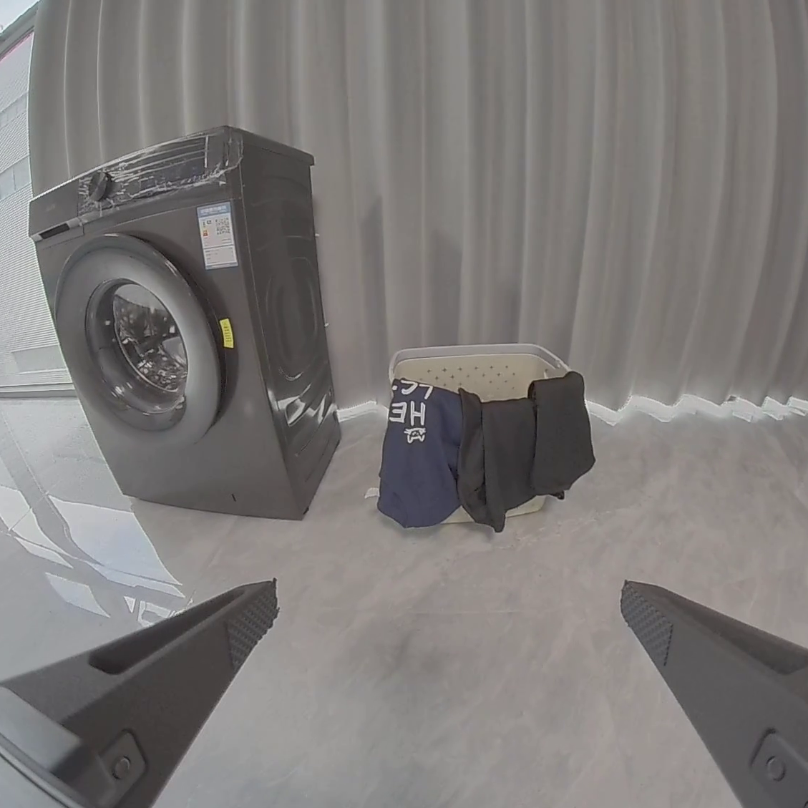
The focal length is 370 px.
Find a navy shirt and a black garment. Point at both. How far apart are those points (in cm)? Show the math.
Navy shirt: at (420, 451), depth ~ 66.9 cm
Black garment: at (524, 445), depth ~ 71.8 cm
Gap in the image plane ~ 20.2 cm
Depth gap = 71.8 - 66.9 = 4.9 cm
Distance = sqrt(gap in the image plane**2 + depth gap**2) = sqrt(20.2**2 + 4.9**2) = 20.8 cm
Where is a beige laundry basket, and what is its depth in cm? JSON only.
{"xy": [480, 368], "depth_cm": 93.8}
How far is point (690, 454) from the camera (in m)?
1.067
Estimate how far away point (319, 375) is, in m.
0.980
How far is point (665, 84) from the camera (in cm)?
77.7
